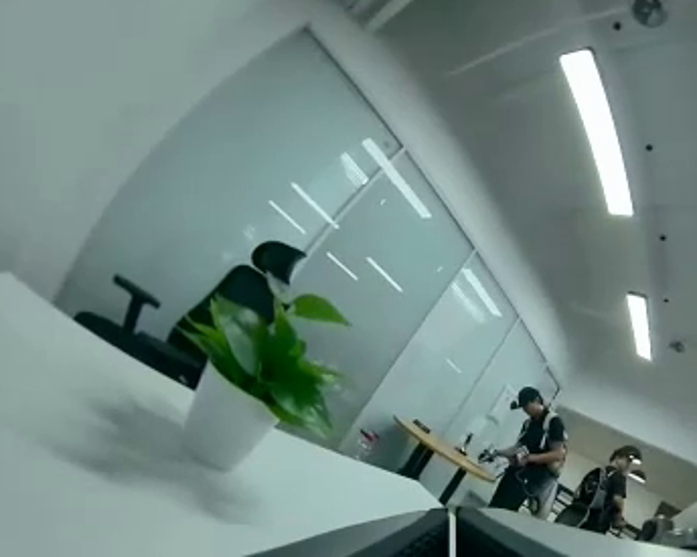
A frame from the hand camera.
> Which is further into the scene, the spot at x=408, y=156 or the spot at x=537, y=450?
The spot at x=408, y=156.
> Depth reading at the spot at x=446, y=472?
Approx. 2.62 metres.
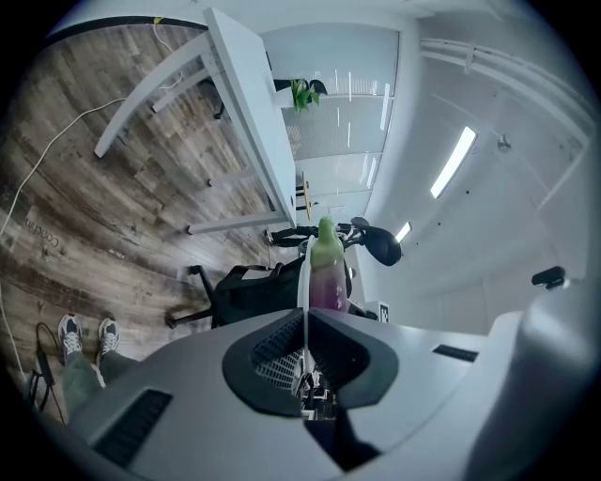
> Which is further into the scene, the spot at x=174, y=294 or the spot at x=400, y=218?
The spot at x=400, y=218.
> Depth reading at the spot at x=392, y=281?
Approx. 3.99 metres.
